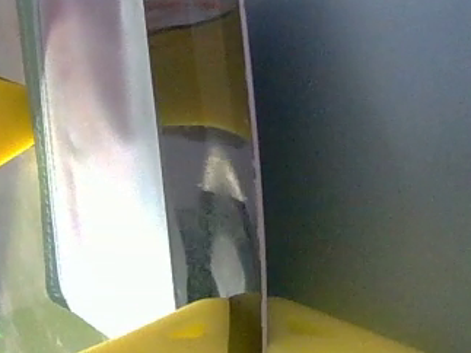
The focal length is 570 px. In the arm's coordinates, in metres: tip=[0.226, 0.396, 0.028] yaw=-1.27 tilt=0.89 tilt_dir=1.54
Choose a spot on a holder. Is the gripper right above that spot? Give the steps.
Holder: pixel (435, 161)
Going straight down, the gripper lands at: (300, 298)
Error right in the image ≈ 0.024 m
Error up in the image ≈ 0.030 m
Image right, in the arm's axes = (cos(yaw), sin(yaw)) = (cos(-1.27), sin(-1.27)) = (0.296, -0.955)
Image up, in the arm's axes = (-sin(yaw), cos(yaw)) = (0.955, 0.296)
Move = error right × image right + error up × image up = 0.024 × (0.296, -0.955) + 0.030 × (0.955, 0.296) = (0.036, -0.014) m
Goal = tip + move = (0.226, 0.396) + (0.036, -0.014) = (0.262, 0.382) m
Length of the move = √(0.036² + (-0.014)²) = 0.039 m
Lined up (within 0.02 m)? 0.039 ≥ 0.02, so no
